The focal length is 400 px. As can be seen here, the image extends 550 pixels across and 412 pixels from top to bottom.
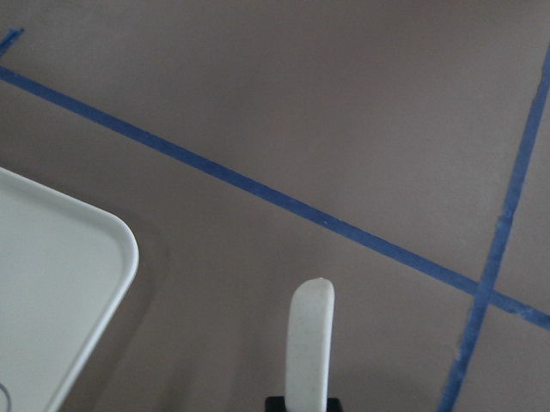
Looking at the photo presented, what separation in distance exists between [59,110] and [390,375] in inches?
11.61

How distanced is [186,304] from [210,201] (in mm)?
71

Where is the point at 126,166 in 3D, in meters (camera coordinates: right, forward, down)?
(-0.106, 0.284, -0.030)

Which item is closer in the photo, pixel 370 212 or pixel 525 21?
pixel 370 212

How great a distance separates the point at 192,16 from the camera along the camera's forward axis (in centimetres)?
32.7

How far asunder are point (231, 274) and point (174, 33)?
0.655ft

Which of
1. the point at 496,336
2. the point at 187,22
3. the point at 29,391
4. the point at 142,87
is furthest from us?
the point at 187,22

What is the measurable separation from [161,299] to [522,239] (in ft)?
0.811

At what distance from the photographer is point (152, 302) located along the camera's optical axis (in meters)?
0.255

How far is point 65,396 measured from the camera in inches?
9.27

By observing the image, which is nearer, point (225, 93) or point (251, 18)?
point (225, 93)

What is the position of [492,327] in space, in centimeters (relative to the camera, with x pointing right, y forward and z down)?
(14.0, 25.7, 7.7)

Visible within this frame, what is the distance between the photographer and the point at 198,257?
26.5 centimetres

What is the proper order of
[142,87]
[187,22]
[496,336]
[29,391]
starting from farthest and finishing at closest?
[187,22], [142,87], [496,336], [29,391]

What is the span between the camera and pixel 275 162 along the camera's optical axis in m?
0.288

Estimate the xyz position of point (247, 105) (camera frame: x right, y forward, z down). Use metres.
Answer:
(-0.021, 0.302, -0.078)

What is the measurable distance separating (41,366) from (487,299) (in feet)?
0.930

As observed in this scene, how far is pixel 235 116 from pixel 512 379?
0.255 metres

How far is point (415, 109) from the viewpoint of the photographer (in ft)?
1.002

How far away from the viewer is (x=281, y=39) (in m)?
0.323

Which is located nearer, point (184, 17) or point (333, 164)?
point (333, 164)

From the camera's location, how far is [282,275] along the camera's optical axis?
0.263 meters

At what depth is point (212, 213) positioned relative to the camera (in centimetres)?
27.5
